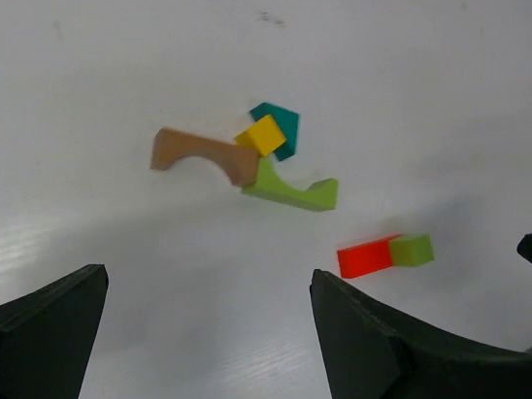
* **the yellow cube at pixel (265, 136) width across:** 3 centimeters
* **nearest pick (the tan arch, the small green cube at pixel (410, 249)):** The tan arch
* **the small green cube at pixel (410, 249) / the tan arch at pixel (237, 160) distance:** 17 centimeters
